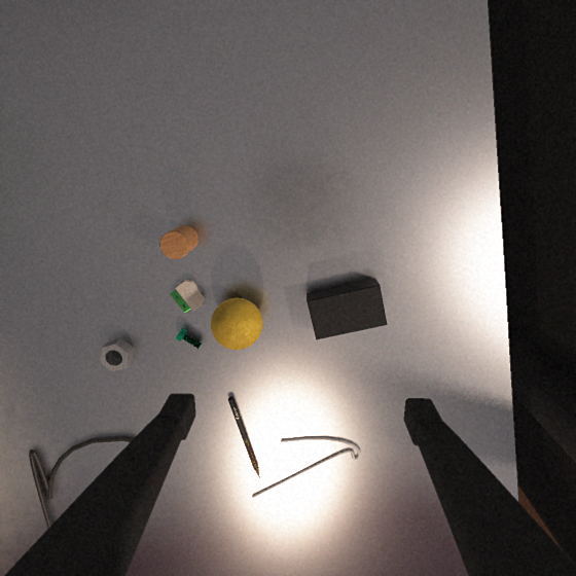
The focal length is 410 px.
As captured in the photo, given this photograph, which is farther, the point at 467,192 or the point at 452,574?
the point at 452,574

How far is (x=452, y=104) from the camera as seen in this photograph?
40.8 cm

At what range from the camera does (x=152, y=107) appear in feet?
1.368

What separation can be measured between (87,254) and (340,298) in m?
0.287

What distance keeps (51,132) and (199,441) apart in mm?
397

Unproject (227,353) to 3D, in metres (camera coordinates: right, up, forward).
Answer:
(-0.072, -0.078, 0.495)

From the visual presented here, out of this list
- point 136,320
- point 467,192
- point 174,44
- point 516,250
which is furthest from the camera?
point 516,250

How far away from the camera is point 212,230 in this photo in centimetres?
45.2

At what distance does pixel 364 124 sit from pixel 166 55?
8.15 inches

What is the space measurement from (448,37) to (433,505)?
0.555 meters

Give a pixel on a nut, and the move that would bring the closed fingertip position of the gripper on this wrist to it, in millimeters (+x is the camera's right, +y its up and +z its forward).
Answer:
[113,361], offset (-213, -43, 337)

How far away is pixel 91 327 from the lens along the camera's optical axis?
0.490 m

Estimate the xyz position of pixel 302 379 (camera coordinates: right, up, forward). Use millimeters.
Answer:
(18, -111, 502)

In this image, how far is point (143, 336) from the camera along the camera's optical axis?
0.491m

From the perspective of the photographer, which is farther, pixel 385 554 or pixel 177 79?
pixel 385 554

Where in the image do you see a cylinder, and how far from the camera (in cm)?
(178,242), 41.3 cm

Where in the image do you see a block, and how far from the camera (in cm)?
(347,309), 44.4 cm

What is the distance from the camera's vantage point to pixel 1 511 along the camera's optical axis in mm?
575

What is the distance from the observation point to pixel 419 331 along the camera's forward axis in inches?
18.88

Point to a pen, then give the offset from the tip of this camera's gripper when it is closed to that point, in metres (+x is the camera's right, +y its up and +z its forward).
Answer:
(244, 435), offset (-0.059, -0.141, 0.364)

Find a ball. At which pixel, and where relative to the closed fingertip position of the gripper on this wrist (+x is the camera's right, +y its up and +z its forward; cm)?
[237, 323], offset (-5.7, 0.8, 26.9)

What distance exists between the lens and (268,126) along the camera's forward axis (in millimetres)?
419

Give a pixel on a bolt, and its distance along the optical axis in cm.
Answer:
(187,338), 47.8 cm
